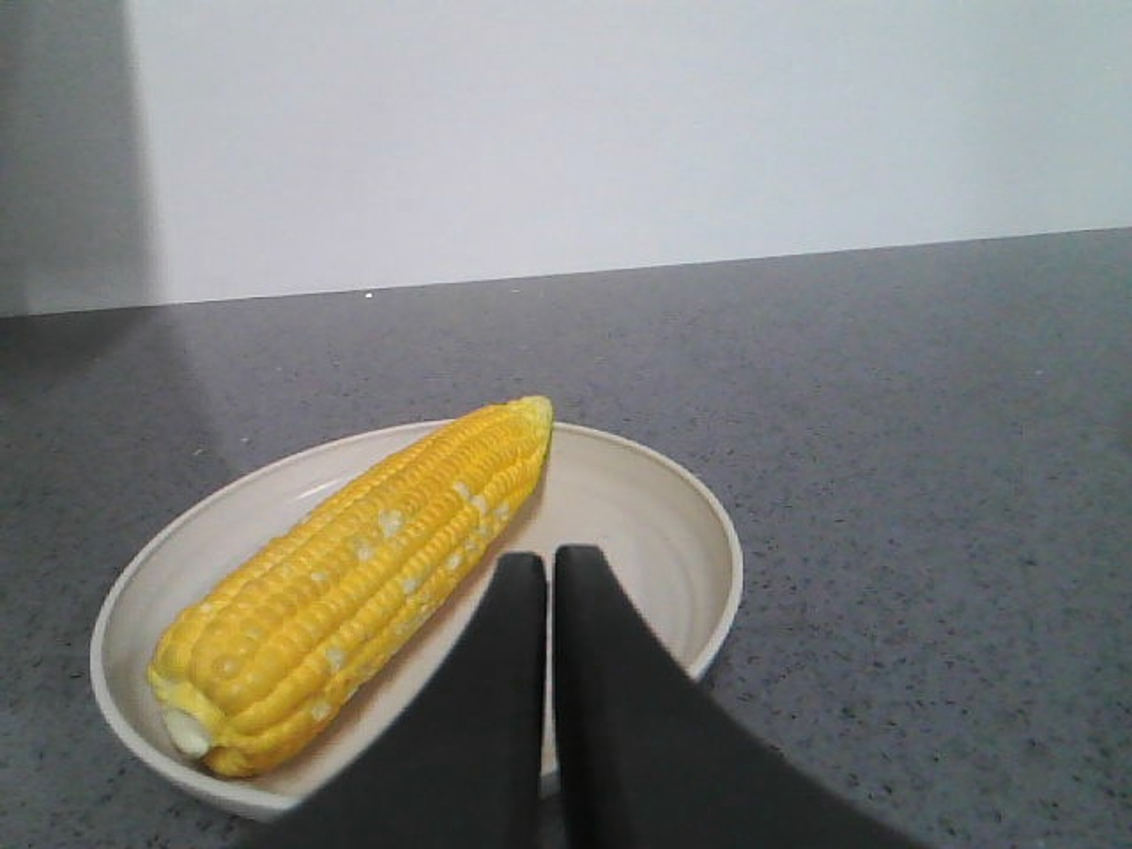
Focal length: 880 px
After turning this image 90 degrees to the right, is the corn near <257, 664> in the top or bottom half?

Top

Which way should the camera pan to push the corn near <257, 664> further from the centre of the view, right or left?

Right

